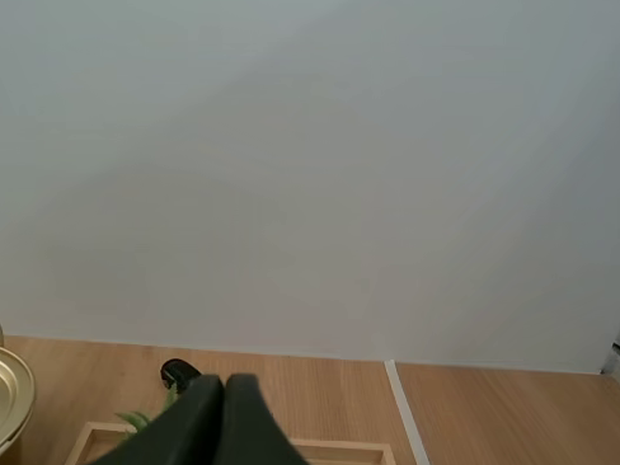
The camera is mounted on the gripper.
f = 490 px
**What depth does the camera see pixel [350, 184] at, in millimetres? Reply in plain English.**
The camera sees pixel [350, 184] at a depth of 486 mm.

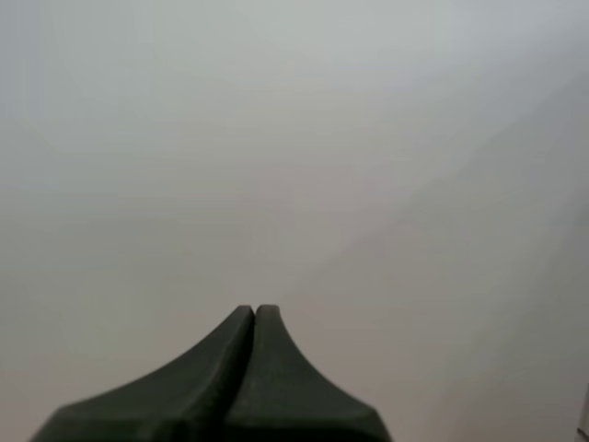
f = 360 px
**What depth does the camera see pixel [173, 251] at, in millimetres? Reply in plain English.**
The camera sees pixel [173, 251] at a depth of 470 mm.

